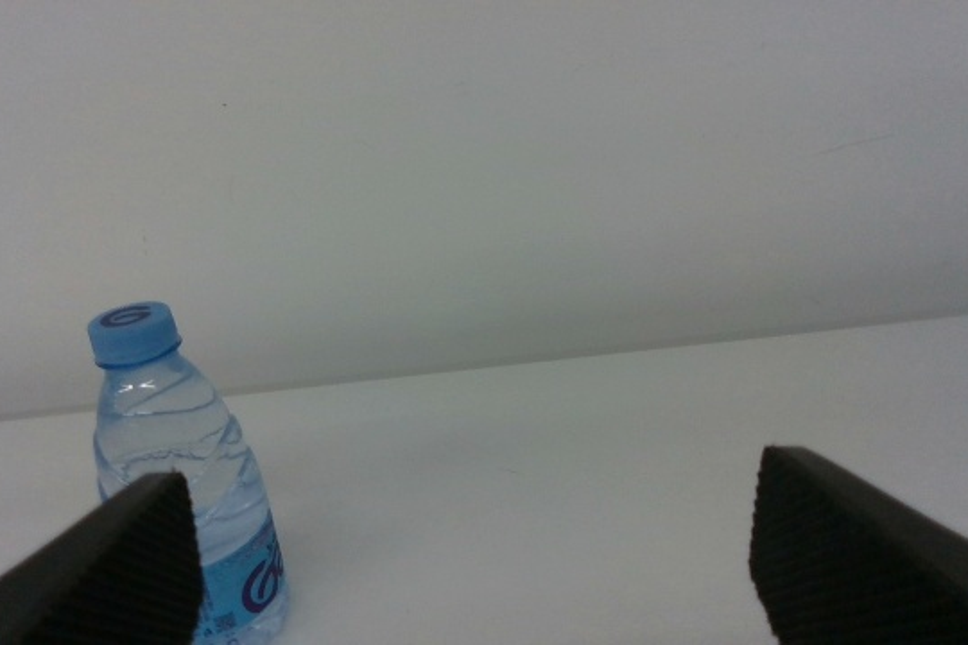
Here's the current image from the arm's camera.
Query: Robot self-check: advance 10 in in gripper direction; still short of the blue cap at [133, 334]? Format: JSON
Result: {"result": false}
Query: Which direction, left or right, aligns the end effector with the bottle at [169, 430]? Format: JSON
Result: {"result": "left"}
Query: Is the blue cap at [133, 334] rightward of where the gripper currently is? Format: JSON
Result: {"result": false}
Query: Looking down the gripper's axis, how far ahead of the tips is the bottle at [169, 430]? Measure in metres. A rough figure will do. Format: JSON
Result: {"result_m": 0.19}
